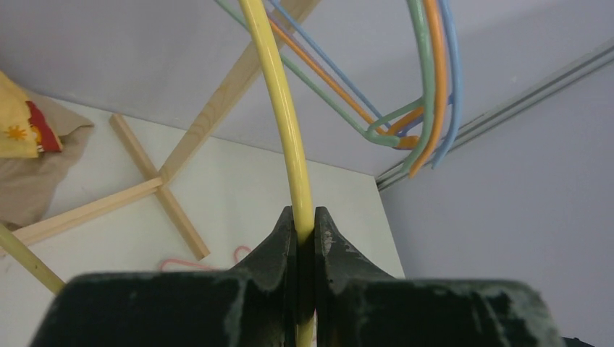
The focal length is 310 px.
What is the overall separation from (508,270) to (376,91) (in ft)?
1.616

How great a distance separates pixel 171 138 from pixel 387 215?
2.085 ft

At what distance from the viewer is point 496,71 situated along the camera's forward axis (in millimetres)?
626

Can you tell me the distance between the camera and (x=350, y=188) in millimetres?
838

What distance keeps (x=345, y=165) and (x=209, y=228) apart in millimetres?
434

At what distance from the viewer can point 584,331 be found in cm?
58.3

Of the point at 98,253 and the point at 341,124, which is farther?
the point at 341,124

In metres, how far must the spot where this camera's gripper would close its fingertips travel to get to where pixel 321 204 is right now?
0.590

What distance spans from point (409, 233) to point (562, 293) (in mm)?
355

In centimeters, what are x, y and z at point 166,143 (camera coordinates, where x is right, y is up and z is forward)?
(-25.7, 5.5, 55.0)

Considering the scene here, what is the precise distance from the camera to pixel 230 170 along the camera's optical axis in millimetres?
614

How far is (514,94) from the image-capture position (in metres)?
0.707

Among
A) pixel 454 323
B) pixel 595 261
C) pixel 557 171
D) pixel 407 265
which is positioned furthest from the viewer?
pixel 407 265

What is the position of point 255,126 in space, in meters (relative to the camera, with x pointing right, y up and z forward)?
(-0.113, 0.097, 0.627)

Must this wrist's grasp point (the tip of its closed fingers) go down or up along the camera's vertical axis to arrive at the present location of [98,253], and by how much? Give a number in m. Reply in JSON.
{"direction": "down", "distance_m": 0.086}

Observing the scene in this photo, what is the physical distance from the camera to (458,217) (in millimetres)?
788

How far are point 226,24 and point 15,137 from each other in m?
0.288

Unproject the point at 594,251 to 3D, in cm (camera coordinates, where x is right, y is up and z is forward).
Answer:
(53.8, -14.8, 58.9)

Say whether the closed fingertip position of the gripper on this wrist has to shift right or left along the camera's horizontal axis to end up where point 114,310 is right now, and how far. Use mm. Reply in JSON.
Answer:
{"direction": "left", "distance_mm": 18}

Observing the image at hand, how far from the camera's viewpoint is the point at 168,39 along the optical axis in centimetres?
42.5

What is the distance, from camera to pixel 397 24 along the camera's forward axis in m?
0.487

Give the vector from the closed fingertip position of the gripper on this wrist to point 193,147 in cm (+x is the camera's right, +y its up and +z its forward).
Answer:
(-15.1, 5.3, 25.4)

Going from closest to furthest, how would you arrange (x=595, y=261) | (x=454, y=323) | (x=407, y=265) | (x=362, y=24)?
(x=454, y=323) < (x=362, y=24) < (x=595, y=261) < (x=407, y=265)

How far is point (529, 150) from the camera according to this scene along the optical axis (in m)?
0.695

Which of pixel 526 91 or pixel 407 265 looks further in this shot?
pixel 407 265

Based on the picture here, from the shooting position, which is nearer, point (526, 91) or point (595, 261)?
point (595, 261)

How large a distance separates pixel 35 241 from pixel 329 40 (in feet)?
1.557
